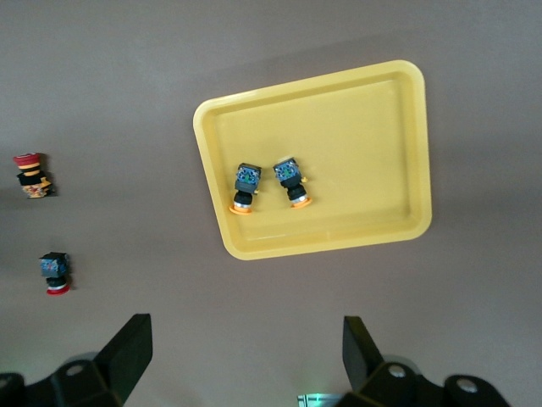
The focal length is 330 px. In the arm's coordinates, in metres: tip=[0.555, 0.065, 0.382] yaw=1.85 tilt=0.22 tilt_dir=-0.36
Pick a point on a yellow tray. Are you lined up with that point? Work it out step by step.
Yellow tray: pixel (406, 153)
Going straight down, the gripper lands at: (293, 178)
Offset right in the image ≈ 0.169 m
Offset up in the image ≈ 0.036 m
Image right, in the arm's axes = (cos(yaw), sin(yaw)) = (cos(1.85), sin(1.85)) = (-0.276, 0.961)
Image up, in the arm's axes = (-sin(yaw), cos(yaw)) = (-0.961, -0.276)
Move = offset right × image right + offset up × image up = 0.169 × (-0.276, 0.961) + 0.036 × (-0.961, -0.276) = (-0.081, 0.152) m
Target = tip + move = (0.555, 0.065) + (-0.081, 0.152) = (0.474, 0.217) m
Length of the move = √((-0.081)² + 0.152²) = 0.172 m
Lined up (within 0.02 m)? 0.172 ≥ 0.02, so no
